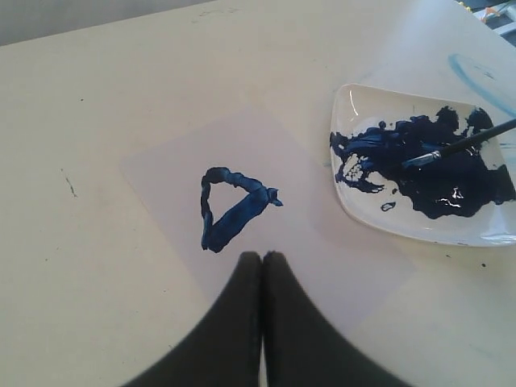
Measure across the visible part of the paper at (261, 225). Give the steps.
True span: about 29.2 cm
Edges: (182, 137), (353, 327)
Span in the image = sqrt((353 - 182)^2 + (327 - 137)^2) = 256 px
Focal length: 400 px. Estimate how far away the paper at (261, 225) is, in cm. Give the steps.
Depth = focal length * true span / span in the image = 400 * 29.2 / 256 = 45.6 cm
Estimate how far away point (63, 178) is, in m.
0.444
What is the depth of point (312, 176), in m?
0.495
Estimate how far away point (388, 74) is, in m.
0.632
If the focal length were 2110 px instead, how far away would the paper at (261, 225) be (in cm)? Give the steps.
Depth = focal length * true span / span in the image = 2110 * 29.2 / 256 = 240.7 cm
